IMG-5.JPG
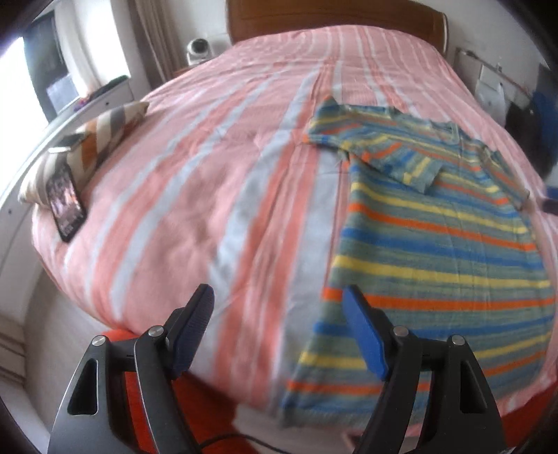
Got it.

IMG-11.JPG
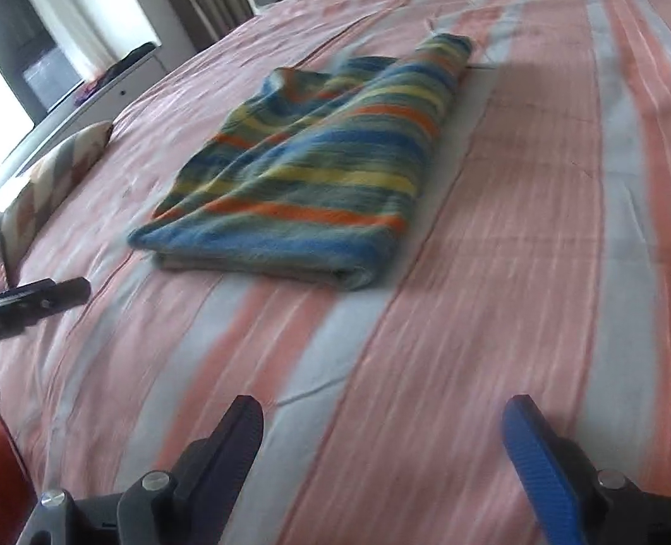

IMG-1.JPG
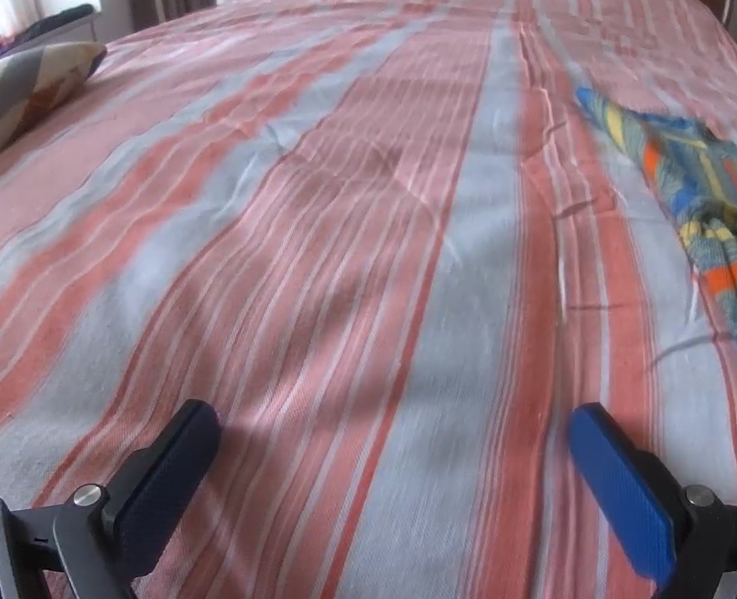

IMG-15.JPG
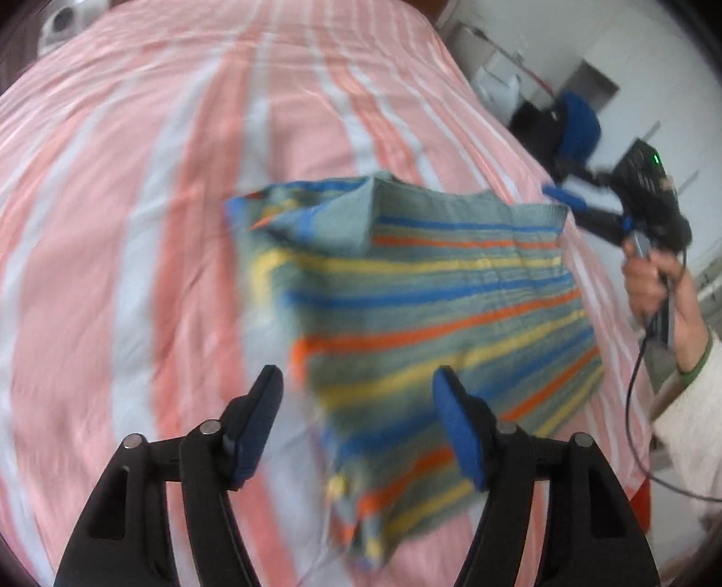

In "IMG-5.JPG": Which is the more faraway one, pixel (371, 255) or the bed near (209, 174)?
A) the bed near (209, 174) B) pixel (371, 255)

A)

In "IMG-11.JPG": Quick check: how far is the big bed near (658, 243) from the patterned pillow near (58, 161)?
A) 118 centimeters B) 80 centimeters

B)

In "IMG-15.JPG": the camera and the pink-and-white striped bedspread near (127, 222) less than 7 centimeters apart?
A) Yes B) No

B)

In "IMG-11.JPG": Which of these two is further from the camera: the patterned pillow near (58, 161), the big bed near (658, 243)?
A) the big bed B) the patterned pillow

B)

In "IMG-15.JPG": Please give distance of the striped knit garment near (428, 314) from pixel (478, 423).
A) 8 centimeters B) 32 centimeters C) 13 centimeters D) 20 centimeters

C)

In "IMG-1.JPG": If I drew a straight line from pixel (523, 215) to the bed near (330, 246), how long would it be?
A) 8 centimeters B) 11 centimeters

A)

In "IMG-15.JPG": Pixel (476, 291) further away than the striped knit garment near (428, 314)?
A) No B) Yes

B)

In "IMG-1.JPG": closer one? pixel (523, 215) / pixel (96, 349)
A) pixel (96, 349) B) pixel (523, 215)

A)

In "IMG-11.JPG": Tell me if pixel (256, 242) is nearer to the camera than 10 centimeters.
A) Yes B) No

B)

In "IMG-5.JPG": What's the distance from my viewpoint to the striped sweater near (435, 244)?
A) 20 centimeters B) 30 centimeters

A)

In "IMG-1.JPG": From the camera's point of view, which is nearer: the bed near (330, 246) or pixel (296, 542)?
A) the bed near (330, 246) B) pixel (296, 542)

B)

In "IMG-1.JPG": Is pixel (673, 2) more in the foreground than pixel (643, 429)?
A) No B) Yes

A)

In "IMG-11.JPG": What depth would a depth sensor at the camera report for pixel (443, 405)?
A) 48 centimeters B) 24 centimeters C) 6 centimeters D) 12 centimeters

D)

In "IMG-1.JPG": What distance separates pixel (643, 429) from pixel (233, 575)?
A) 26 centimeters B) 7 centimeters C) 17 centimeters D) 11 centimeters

D)

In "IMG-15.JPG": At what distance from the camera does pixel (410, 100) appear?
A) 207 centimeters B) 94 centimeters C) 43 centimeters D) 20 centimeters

C)

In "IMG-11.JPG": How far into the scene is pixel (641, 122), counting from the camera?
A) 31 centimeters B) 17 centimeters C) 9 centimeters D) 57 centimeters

B)

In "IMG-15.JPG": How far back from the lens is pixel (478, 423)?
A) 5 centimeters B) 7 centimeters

B)

